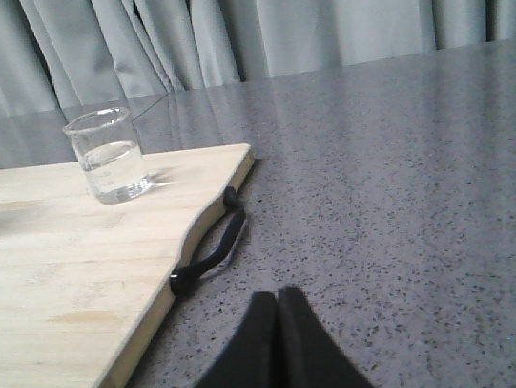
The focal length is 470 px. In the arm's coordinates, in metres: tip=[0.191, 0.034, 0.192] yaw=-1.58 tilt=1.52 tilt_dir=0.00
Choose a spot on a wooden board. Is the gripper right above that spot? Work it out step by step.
Wooden board: pixel (59, 293)
Going straight down, the gripper lands: below the picture
Error right in the picture ≈ -0.133 m
Error up in the picture ≈ 0.120 m
Picture right, in the arm's axes = (cos(yaw), sin(yaw)) = (cos(-1.58), sin(-1.58)) = (-0.009, -1.000)
Picture up, in the arm's axes = (-sin(yaw), cos(yaw)) = (1.000, -0.009)
Move = error right × picture right + error up × picture up = -0.133 × (-0.009, -1.000) + 0.120 × (1.000, -0.009) = (0.121, 0.132) m
Goal = tip + move = (0.191, 0.034) + (0.121, 0.132) = (0.312, 0.166) m
Distance to move = √(0.121² + 0.132²) = 0.179 m
Lined up (within 0.02 m)? 0.179 ≥ 0.02, so no
